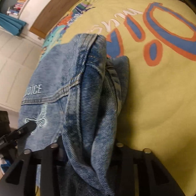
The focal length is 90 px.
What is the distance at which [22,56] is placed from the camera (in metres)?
1.08

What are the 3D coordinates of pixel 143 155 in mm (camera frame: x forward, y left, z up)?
(70, -45, -54)

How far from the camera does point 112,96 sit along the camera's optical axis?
0.09 m

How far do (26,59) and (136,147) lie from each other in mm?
1777

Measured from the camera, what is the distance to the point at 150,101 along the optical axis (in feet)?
0.31

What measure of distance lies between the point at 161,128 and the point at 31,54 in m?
1.91

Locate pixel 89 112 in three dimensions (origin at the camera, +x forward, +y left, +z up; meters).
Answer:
(0.077, 0.007, -0.012)

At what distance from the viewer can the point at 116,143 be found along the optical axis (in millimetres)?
88

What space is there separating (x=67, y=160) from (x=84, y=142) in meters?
0.03

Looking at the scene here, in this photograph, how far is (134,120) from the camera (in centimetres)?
10.1

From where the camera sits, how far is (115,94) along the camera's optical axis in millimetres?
96

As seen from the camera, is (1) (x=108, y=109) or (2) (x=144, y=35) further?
(2) (x=144, y=35)

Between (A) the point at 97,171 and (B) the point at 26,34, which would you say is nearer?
(A) the point at 97,171

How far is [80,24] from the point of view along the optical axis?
400 mm

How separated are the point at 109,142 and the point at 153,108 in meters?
0.06

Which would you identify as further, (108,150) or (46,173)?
(108,150)

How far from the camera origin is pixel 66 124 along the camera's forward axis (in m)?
0.07
